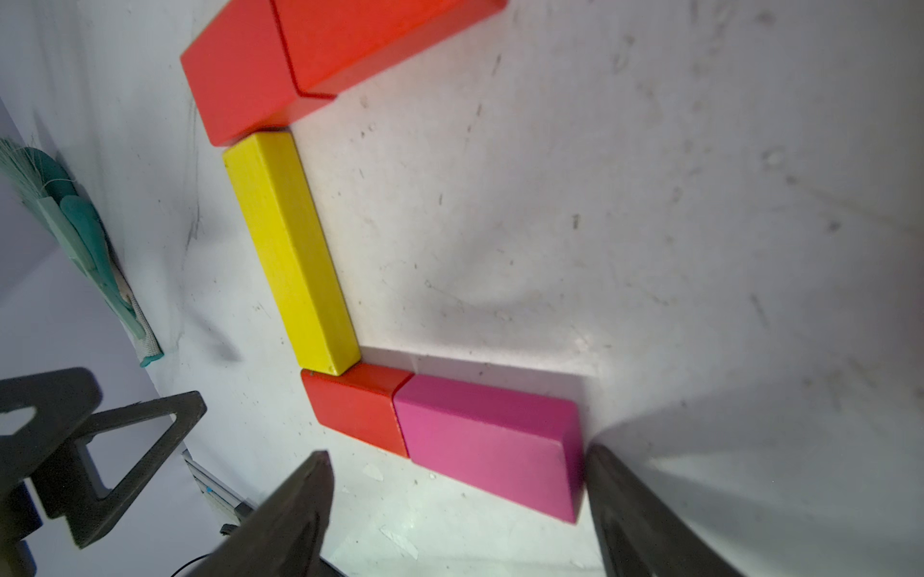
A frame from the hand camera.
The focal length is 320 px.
- Estimate the sideways and vertical offset of the magenta block seen at column 498, row 439 from the gripper's line of sight. Give it in centimeters.
= right: 1.2, up: 0.7
- the move, not forward, that aims the claw at the long yellow block seen at column 261, row 161? Give it in centimeters.
= left: 6.8, up: 7.3
- Must the end effector translate rightward to align with the red block seen at column 351, row 399?
= No
